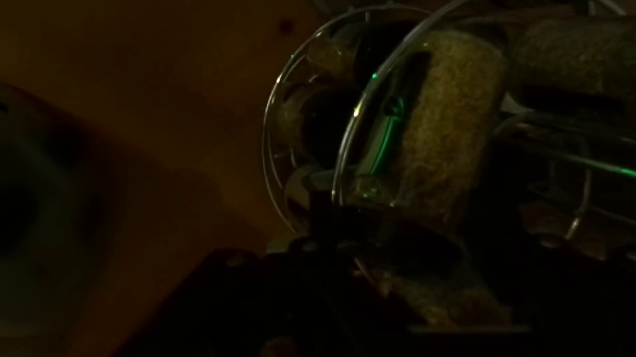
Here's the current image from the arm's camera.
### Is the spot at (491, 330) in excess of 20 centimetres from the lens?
no

